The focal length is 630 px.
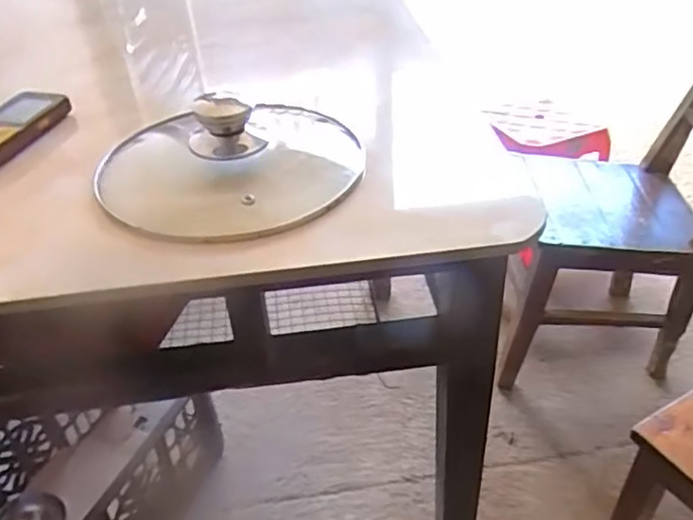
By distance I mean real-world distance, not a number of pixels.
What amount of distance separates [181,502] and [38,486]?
22.5 cm

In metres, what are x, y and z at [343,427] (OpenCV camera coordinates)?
(-0.005, 0.308, 1.147)

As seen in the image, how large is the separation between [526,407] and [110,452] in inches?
30.22

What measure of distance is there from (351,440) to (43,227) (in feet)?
2.50

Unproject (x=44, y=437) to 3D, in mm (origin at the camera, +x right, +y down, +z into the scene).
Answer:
(-492, 290, 1039)

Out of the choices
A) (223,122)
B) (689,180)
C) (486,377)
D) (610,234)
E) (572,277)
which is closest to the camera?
(223,122)

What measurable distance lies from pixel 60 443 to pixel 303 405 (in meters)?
0.42

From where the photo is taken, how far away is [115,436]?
45.66 inches

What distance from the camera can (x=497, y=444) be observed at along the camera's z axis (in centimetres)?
111.1

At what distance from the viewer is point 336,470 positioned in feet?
3.55

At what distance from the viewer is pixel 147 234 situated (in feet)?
1.52

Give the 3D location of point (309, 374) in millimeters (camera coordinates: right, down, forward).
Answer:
(-35, 109, 593)

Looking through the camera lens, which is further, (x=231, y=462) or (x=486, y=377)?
(x=231, y=462)

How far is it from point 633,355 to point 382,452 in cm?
55.7

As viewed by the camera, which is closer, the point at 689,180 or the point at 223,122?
the point at 223,122

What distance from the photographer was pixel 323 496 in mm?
1051

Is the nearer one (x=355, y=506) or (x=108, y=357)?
(x=108, y=357)

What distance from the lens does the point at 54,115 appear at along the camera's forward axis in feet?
2.00

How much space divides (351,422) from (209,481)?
0.884 feet

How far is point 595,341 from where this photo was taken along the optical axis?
1.28 meters

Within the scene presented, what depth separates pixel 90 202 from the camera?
1.654 ft

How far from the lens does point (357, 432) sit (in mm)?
1140

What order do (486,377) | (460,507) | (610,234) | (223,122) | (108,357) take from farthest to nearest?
1. (610,234)
2. (460,507)
3. (486,377)
4. (108,357)
5. (223,122)
